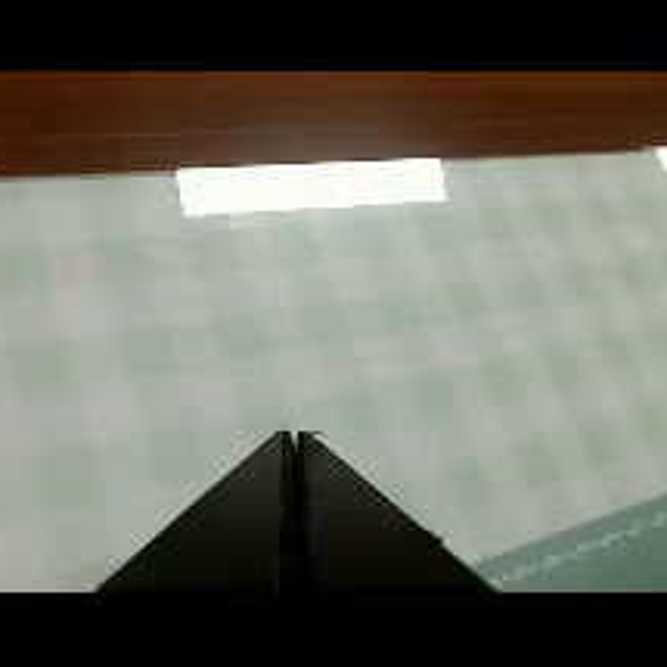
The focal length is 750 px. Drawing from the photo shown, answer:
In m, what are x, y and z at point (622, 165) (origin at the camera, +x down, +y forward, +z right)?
(-0.198, 0.895, 0.340)

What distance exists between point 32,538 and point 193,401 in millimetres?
146

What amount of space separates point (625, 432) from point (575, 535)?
5.02 inches

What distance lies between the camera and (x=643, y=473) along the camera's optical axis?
696mm

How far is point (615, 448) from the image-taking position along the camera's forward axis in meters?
0.695

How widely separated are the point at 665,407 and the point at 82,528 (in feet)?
1.837

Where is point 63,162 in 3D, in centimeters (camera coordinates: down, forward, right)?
(-13.9, 59.9, -21.9)

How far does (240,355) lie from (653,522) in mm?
400

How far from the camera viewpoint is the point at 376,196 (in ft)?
2.351

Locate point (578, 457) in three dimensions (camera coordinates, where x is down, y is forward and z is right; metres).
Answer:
(0.111, 0.673, 0.219)

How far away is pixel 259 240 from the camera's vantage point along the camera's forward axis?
0.639m

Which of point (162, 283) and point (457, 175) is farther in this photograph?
point (457, 175)

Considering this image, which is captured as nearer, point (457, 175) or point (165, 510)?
point (165, 510)

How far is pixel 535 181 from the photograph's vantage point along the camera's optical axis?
0.820m

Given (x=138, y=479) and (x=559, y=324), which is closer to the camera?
(x=138, y=479)

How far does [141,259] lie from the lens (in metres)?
0.585

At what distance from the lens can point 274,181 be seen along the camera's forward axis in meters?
0.675

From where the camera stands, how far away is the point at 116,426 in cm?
51.9

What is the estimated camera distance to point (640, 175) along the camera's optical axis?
2.959 ft

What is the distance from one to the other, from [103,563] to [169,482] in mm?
69

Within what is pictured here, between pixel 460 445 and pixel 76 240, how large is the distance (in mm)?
353
